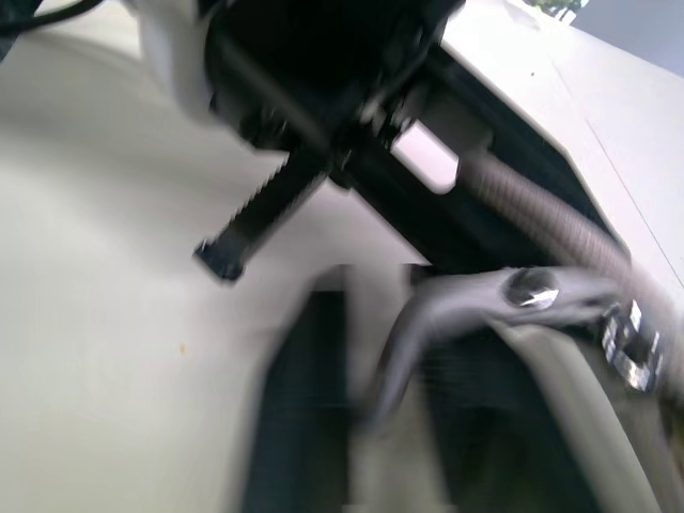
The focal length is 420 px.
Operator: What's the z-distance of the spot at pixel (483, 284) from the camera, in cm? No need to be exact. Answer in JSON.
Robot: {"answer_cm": 7}
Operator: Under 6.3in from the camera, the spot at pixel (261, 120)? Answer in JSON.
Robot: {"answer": true}
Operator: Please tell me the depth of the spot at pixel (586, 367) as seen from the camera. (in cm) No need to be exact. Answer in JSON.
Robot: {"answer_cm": 7}
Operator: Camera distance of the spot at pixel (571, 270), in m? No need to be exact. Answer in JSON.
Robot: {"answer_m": 0.07}
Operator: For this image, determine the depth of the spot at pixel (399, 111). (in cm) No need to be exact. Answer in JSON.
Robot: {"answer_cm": 10}
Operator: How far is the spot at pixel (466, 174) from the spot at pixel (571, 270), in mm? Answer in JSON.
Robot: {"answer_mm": 25}
